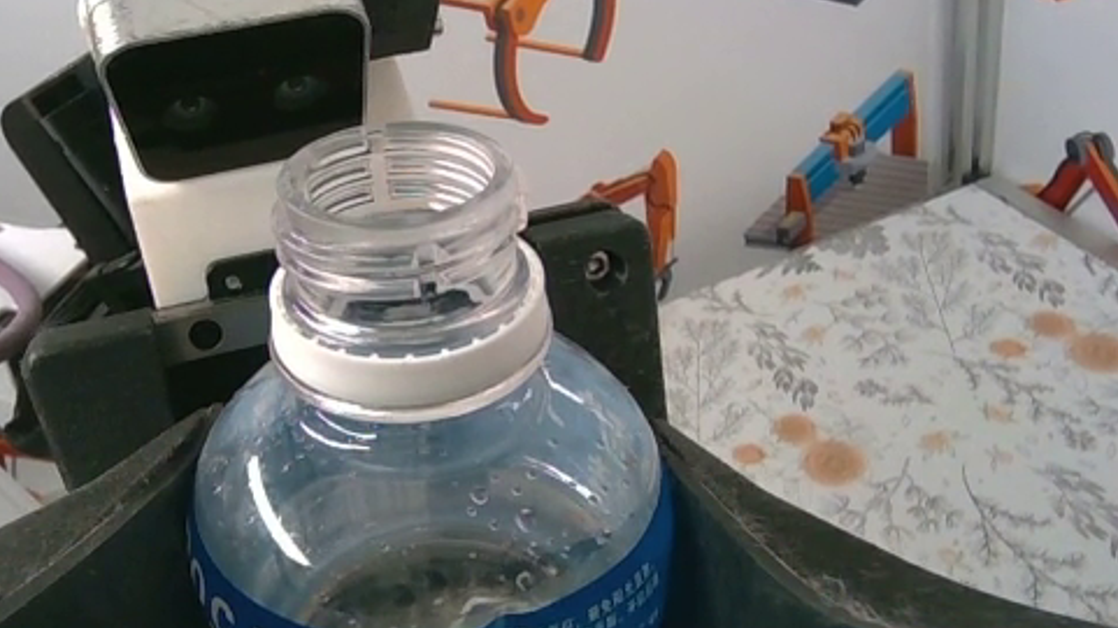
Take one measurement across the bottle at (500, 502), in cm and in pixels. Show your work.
Real size ≈ 5.7 cm
Endpoints: (196, 502), (665, 502)
Size in the image = 665 − 196 = 469 px
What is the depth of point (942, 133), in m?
0.854
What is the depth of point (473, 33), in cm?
71.0
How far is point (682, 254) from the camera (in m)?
0.872
